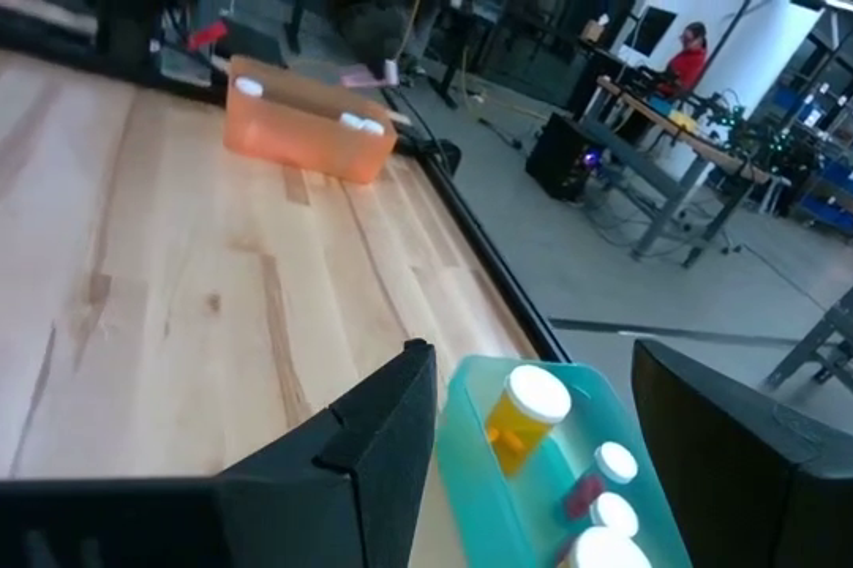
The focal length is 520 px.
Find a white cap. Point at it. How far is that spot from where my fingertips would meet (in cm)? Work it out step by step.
Where the fingertips would meet: pixel (549, 367), depth: about 10.9 cm
White cap: pixel (537, 392), depth: about 33.7 cm
Ahead = object depth - fingertip depth = 33.7 - 10.9 = 22.8 cm
Right of the fingertips: about 1.5 cm
Down from the fingertips: about 5.5 cm
Total distance = sqrt(ahead^2 + right^2 + down^2) = sqrt(22.8^2 + 1.5^2 + 5.5^2) = 23.5 cm
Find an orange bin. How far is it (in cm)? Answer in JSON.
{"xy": [285, 128], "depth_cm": 54.7}
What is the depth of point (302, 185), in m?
0.557
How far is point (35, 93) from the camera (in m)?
0.474
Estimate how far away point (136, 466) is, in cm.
25.6
